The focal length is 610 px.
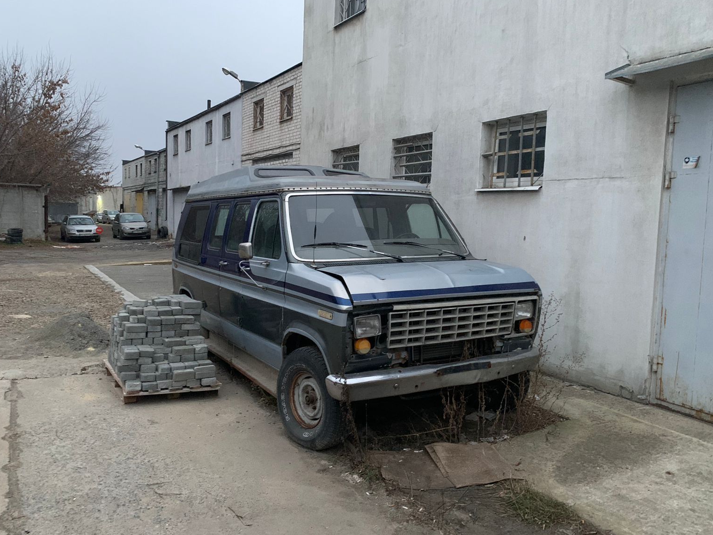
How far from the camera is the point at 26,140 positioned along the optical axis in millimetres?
26456

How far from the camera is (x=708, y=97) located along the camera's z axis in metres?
5.20

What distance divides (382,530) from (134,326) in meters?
3.41

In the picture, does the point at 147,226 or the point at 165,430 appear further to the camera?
the point at 147,226

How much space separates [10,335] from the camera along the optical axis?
835 cm

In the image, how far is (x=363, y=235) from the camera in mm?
5356

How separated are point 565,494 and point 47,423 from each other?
414cm

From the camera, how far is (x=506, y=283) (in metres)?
4.72

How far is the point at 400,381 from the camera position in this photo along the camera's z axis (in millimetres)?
4210

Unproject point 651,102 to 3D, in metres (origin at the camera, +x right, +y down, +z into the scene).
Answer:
(2.73, -1.53, 5.60)

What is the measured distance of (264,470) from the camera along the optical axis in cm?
435

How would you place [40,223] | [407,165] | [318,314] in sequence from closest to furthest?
[318,314] < [407,165] < [40,223]

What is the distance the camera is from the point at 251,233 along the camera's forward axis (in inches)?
229

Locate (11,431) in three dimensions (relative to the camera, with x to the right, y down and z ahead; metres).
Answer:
(-2.78, 1.32, 4.92)

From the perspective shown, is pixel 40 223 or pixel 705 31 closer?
pixel 705 31

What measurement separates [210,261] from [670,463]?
15.6 ft

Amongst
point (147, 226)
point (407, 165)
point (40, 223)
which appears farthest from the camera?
point (147, 226)

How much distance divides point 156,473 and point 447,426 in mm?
2195

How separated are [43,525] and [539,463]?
3299 millimetres

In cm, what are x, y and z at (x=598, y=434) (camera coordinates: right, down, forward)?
(200, 138, 500)

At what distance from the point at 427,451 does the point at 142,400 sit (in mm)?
2848

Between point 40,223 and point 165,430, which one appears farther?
point 40,223

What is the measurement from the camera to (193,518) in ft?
12.0
